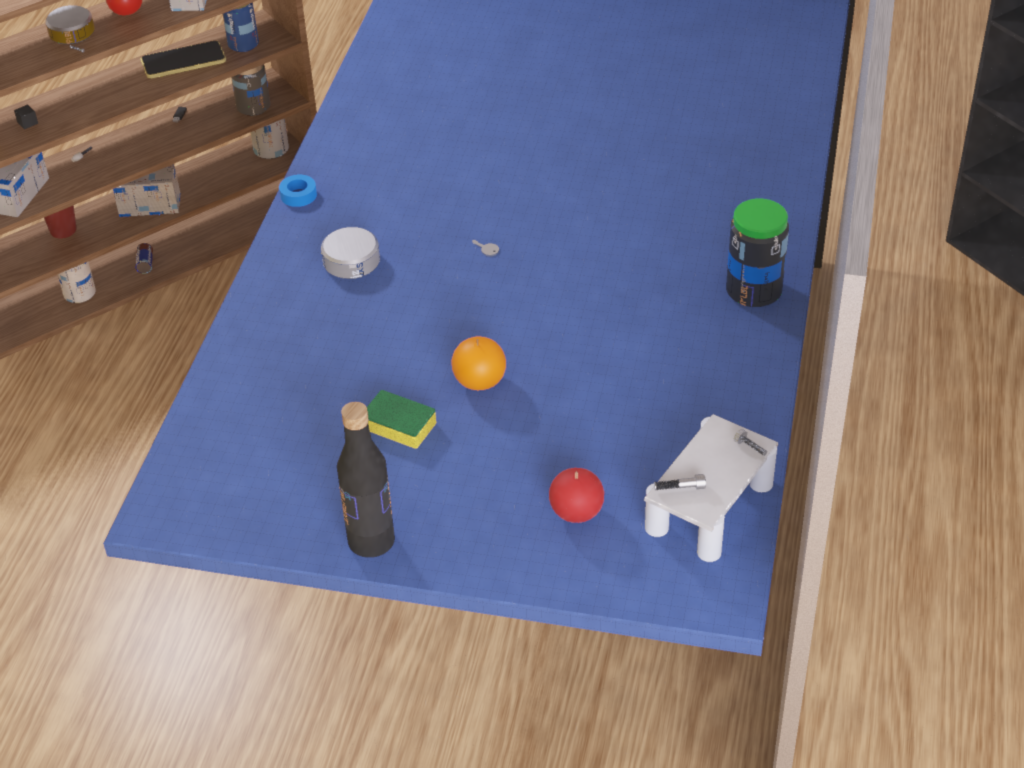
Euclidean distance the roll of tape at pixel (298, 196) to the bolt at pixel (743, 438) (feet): 3
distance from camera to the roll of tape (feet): 9
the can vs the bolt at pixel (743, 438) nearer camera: bolt
